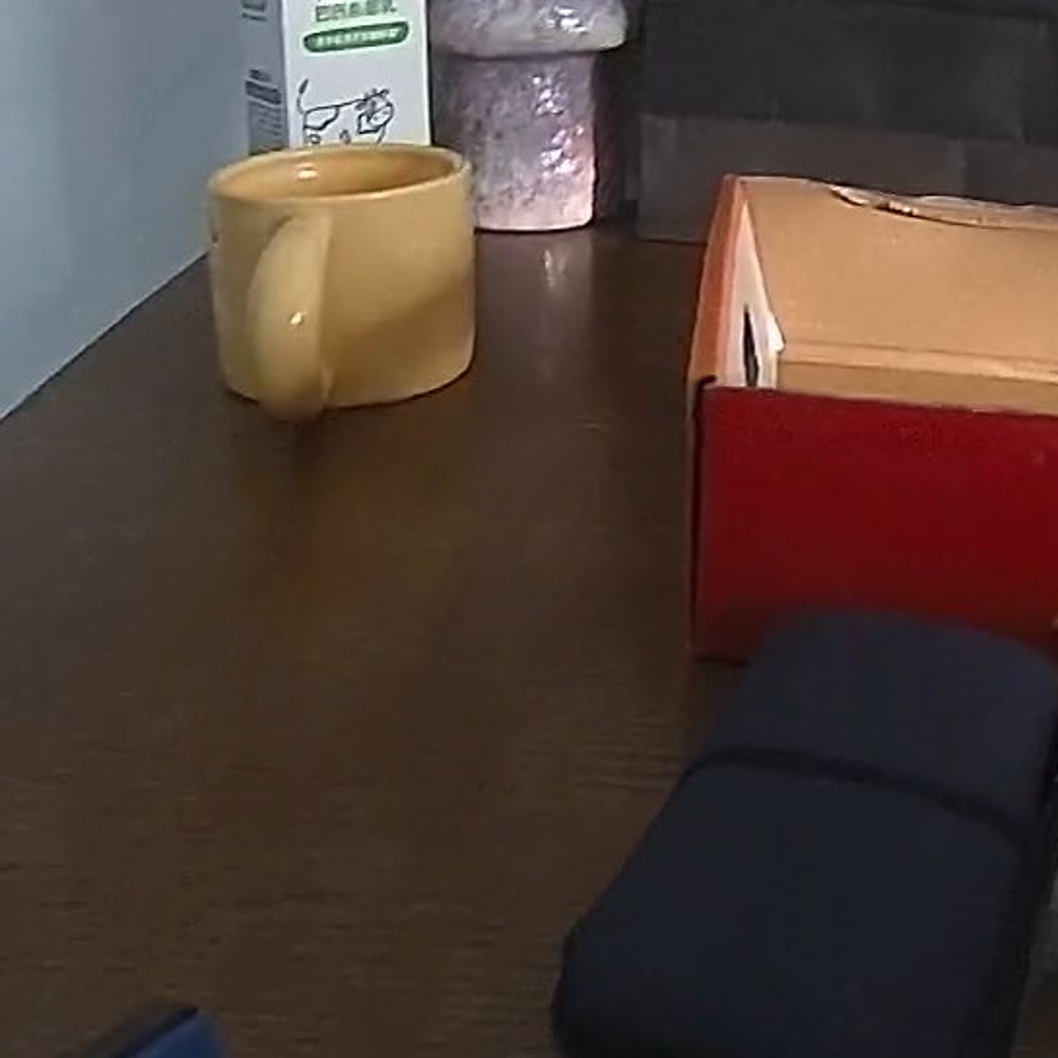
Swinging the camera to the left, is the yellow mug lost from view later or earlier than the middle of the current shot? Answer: later
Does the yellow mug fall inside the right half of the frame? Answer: no
